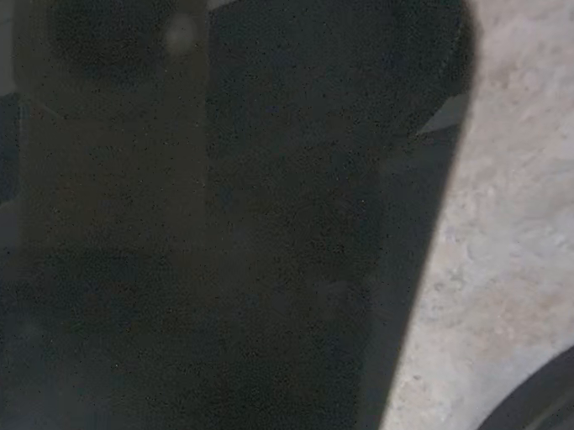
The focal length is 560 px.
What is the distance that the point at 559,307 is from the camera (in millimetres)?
193

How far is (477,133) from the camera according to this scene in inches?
6.01

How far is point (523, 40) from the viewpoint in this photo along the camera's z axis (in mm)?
147

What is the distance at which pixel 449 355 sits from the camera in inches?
7.28

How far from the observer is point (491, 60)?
14.6cm

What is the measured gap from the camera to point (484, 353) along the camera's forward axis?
191mm
